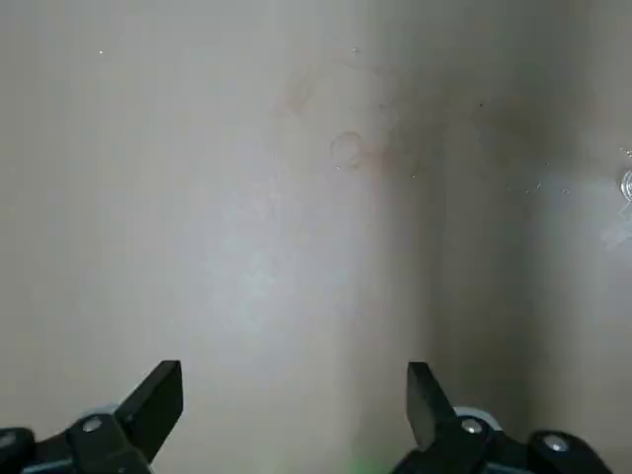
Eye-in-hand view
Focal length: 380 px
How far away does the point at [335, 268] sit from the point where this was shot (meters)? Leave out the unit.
0.593
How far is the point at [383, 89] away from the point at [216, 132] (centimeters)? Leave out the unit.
24.6
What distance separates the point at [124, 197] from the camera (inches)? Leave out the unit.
22.8
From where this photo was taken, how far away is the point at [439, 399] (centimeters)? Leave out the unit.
11.1
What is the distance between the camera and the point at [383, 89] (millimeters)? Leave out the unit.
536
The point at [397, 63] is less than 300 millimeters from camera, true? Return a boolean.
False
